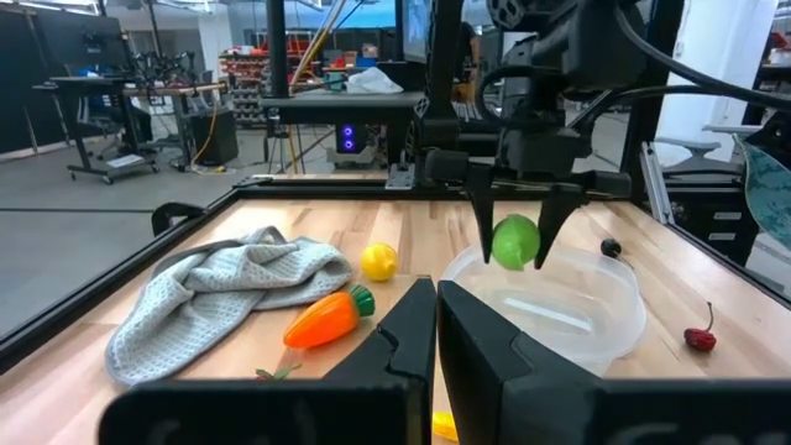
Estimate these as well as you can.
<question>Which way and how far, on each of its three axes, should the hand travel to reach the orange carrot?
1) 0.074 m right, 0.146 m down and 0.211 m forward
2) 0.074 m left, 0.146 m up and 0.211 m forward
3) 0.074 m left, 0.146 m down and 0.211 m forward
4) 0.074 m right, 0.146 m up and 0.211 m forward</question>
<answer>3</answer>
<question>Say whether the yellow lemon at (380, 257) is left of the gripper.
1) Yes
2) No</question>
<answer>1</answer>
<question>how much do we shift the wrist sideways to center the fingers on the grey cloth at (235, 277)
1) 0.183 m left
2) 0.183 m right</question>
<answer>1</answer>
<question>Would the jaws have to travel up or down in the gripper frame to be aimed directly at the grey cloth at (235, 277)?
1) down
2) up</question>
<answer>1</answer>
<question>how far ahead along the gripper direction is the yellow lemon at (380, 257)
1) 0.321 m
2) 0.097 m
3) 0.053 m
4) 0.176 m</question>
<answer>1</answer>
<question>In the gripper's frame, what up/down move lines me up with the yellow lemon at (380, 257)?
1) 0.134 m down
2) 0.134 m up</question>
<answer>1</answer>
